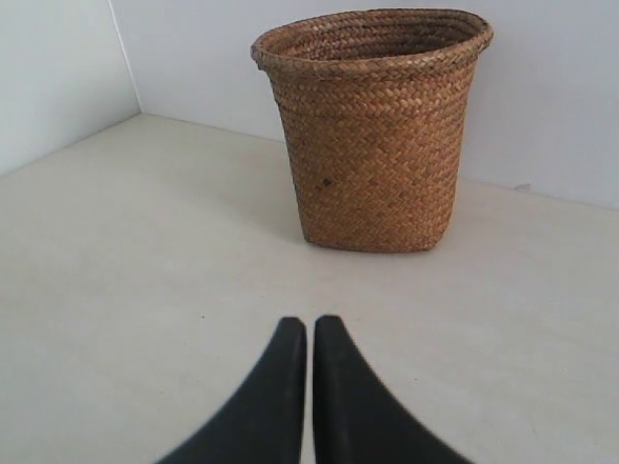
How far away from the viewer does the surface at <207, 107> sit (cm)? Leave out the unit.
100.4
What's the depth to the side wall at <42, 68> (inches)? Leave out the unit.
38.1
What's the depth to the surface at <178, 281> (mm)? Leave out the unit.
630
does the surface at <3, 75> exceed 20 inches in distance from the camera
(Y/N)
Y
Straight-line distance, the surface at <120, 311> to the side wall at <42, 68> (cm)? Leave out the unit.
61.0
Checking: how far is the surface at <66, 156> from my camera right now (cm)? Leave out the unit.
101.8
